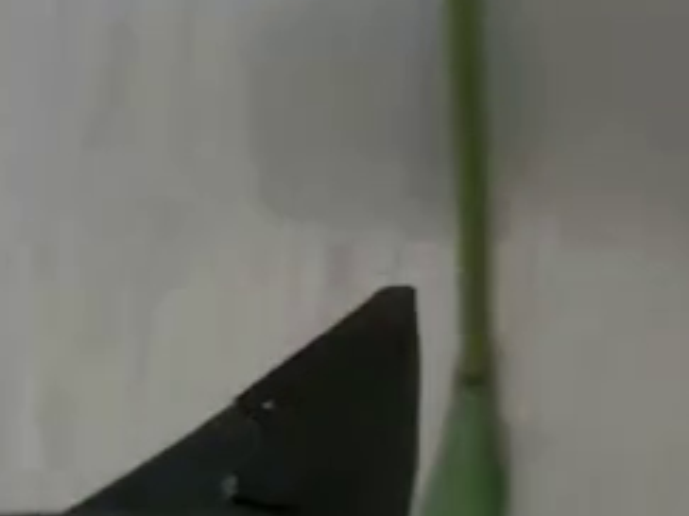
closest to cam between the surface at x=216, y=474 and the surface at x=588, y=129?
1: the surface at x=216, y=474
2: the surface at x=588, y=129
1
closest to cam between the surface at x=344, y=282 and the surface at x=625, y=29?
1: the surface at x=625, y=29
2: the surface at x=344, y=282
1
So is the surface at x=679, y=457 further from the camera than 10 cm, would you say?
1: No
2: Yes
2
